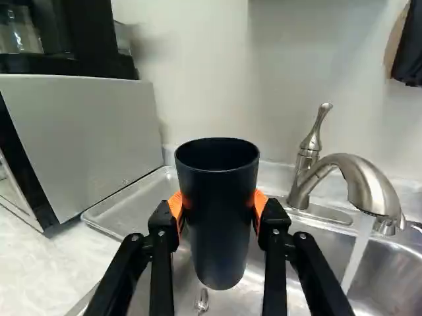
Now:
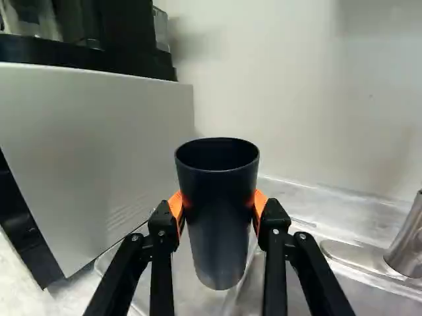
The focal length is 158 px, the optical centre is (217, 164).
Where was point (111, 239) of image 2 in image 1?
[92, 199]
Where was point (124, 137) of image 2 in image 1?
[97, 123]
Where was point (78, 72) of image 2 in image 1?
[61, 77]
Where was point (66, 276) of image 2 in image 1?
[60, 223]
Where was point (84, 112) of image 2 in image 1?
[67, 105]
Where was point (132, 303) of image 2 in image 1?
[111, 234]
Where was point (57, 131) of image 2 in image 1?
[49, 118]
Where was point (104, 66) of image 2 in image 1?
[78, 71]
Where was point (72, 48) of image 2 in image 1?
[54, 60]
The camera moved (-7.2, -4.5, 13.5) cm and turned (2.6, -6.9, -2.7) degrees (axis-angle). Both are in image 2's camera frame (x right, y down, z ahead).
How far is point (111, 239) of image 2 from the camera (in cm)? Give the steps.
Match in image 1: (92, 199)
Lens distortion: small
Without the rotation = (92, 199) rotated by (-2.6, 6.9, 2.7) degrees = (118, 198)
Disparity in y = 198 − 239 = -41 px
Pixels from centre = 198 − 164 = 34 px
Depth = (focal length × move down − pixels from centre × move ahead) ÷ disparity = (158 × (-4.5) − 34 × 13.5) ÷ (-41) = (-711 − 459) ÷ (-41) = -1170 ÷ (-41) = 28.5 cm
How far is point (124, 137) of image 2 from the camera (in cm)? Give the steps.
Match in image 1: (97, 123)
Lens distortion: small
Without the rotation = (97, 123) rotated by (-2.6, 6.9, 2.7) degrees = (127, 129)
Disparity in y = 129 − 137 = -8 px, too small to triangulate
Depth by eye ≈ 27.5 cm
